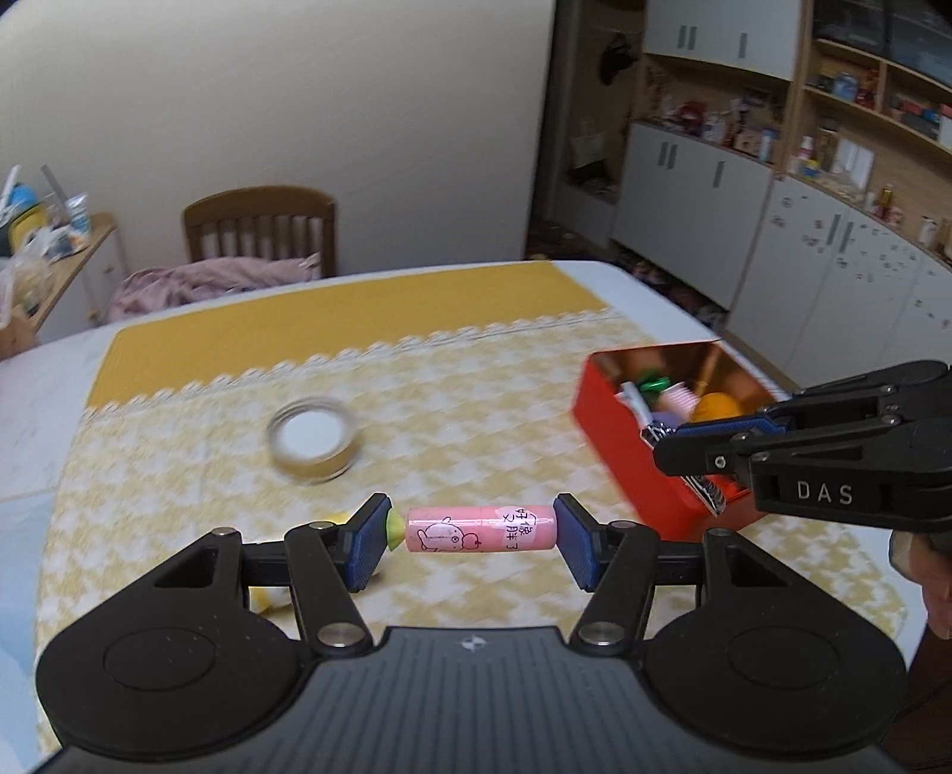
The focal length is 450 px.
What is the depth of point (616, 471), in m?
0.352
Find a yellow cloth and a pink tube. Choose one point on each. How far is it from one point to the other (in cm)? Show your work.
Yellow cloth: pixel (203, 345), depth ≈ 45.5 cm
Pink tube: pixel (481, 527), depth ≈ 14.1 cm
Gap in the image plane ≈ 33.6 cm
Depth gap = 45.5 − 14.1 = 31.4 cm
Straight-line distance = √(gap in the image plane² + depth gap²) = √(33.6² + 31.4²) = 46.0 cm
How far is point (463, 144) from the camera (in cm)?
117.8
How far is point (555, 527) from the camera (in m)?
0.141
